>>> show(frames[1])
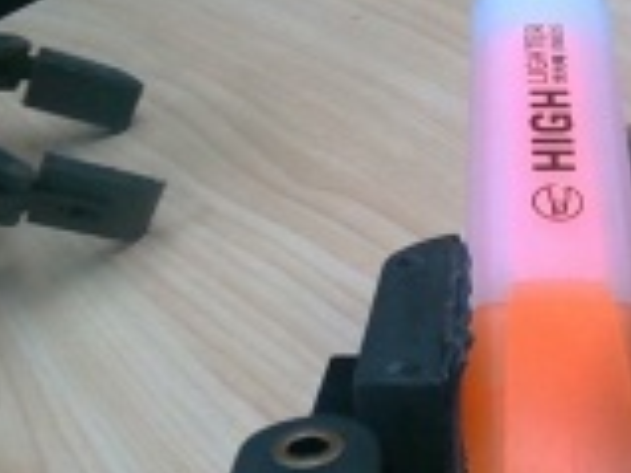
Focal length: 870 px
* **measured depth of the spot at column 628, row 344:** 8.4 centimeters
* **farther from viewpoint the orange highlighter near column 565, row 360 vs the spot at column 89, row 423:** the spot at column 89, row 423
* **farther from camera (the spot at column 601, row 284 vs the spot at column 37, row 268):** the spot at column 37, row 268
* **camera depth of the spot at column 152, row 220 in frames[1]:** 32.2 centimeters
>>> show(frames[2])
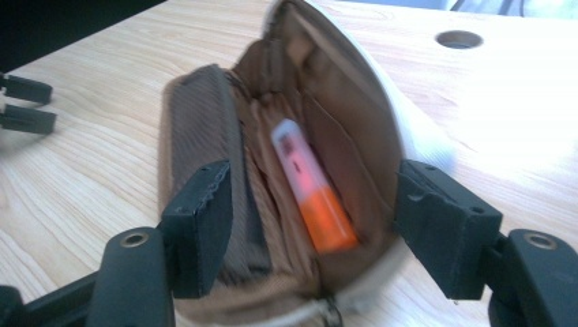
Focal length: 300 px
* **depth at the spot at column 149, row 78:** 37.6 centimeters
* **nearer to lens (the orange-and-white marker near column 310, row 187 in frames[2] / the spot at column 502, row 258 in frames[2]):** the spot at column 502, row 258 in frames[2]
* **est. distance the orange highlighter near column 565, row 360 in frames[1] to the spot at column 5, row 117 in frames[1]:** 37.3 centimeters
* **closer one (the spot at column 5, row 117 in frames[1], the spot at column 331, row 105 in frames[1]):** the spot at column 331, row 105 in frames[1]
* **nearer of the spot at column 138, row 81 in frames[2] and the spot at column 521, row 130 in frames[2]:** the spot at column 521, row 130 in frames[2]
